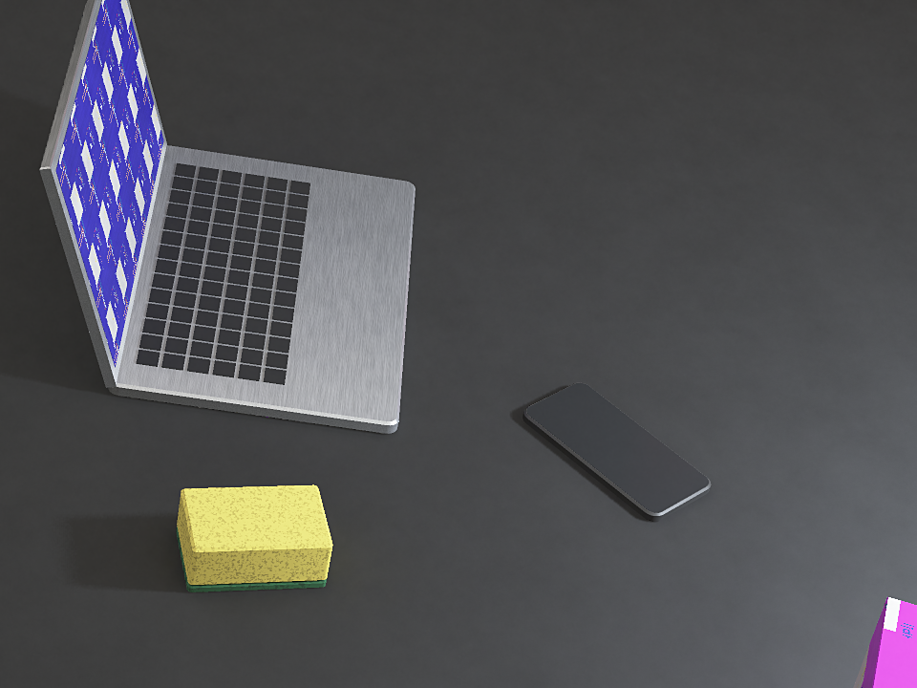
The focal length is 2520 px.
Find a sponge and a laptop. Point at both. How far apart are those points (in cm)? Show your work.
Sponge: at (253, 538), depth ≈ 170.1 cm
Laptop: at (223, 256), depth ≈ 198.5 cm
Offset in the image plane ≈ 20.5 cm
Depth offset = 198.5 - 170.1 = 28.4 cm
Total distance = sqrt(offset in the image plane^2 + depth offset^2) = sqrt(20.5^2 + 28.4^2) = 35.0 cm
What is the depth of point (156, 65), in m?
2.205
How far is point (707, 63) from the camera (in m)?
2.360
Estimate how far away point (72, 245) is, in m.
1.768
